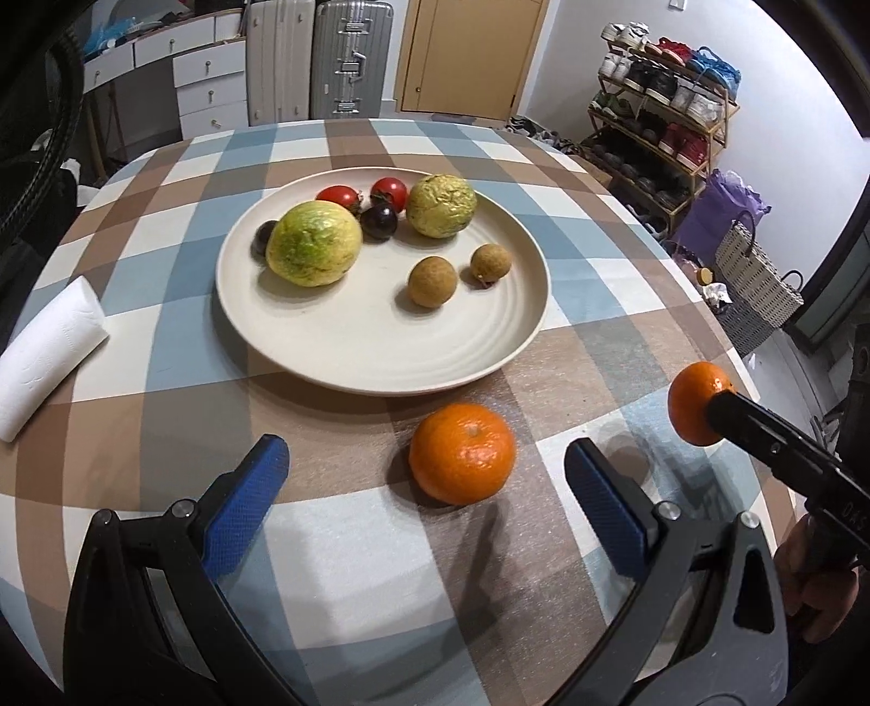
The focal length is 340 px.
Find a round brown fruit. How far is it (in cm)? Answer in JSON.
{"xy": [433, 280], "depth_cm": 19.8}
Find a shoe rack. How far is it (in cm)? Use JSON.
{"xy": [608, 84], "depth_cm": 126.2}
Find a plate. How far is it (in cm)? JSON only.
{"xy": [354, 334], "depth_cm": 19.6}
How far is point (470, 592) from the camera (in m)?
0.123
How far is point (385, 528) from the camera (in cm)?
13.7
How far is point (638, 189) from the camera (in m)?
1.320
